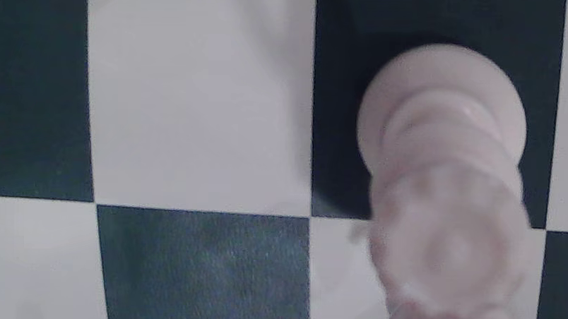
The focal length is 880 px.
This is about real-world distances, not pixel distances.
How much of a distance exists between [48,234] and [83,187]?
1.2cm

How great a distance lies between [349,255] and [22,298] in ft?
0.200

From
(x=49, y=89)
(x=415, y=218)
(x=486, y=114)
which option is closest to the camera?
(x=415, y=218)

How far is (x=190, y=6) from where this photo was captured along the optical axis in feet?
0.420

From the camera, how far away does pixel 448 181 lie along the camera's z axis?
8.1 centimetres

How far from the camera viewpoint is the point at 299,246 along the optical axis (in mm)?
137

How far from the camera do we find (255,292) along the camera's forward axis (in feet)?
0.460

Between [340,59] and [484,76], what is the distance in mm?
21

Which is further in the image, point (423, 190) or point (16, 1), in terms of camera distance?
point (16, 1)

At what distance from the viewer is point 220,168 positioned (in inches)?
5.31

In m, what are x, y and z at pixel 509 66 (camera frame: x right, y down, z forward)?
(0.032, -0.014, 0.123)

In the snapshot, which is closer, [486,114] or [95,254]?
[486,114]

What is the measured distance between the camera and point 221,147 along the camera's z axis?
0.439 feet

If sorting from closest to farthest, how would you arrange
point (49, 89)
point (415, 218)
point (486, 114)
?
point (415, 218) < point (486, 114) < point (49, 89)

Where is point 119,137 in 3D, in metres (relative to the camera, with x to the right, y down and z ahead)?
(-0.027, -0.004, 0.136)

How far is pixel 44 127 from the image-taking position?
5.42 inches

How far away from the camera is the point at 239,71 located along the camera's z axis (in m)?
0.130

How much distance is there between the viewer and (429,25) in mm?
124

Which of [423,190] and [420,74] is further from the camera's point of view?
[420,74]

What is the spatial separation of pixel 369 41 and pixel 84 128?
0.048m

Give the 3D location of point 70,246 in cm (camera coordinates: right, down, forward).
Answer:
(-3.7, 1.4, 14.3)

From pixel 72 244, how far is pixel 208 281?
2.5 centimetres

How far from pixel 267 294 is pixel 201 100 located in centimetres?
3.3
